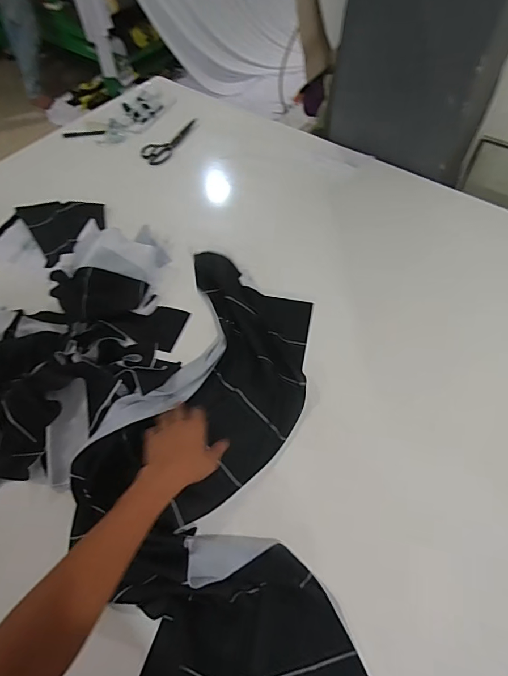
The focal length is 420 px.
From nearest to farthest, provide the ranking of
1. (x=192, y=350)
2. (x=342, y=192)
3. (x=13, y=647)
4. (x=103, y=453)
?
1. (x=13, y=647)
2. (x=103, y=453)
3. (x=192, y=350)
4. (x=342, y=192)

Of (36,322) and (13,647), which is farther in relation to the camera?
(36,322)

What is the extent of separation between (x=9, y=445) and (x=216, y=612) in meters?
0.407

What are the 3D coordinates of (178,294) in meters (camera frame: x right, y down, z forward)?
(-0.150, -0.087, 0.840)

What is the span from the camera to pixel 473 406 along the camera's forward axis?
2.266 feet

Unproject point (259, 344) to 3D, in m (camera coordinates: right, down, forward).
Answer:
(0.011, 0.012, 0.754)

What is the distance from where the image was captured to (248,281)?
0.851m

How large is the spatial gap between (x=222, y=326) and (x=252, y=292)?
10.5 centimetres

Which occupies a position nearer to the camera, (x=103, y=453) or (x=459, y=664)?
(x=459, y=664)

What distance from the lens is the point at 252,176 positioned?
1.081 metres

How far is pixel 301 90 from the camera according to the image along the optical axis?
1422 millimetres

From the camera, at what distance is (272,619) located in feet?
1.727

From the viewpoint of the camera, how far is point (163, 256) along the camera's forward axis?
0.895m

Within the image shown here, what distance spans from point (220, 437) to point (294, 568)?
0.682 feet

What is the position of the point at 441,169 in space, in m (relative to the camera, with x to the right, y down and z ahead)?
(0.462, -0.417, 1.034)

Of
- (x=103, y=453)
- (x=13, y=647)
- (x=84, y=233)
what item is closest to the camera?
(x=13, y=647)

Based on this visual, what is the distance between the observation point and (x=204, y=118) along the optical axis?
4.067ft

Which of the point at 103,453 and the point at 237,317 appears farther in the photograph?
the point at 237,317

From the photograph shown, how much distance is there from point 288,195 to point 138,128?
524mm

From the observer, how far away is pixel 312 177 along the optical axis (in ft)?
3.476

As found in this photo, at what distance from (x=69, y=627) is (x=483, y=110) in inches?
50.42

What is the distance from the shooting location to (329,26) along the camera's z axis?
0.956 metres

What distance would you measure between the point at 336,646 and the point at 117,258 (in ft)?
2.334
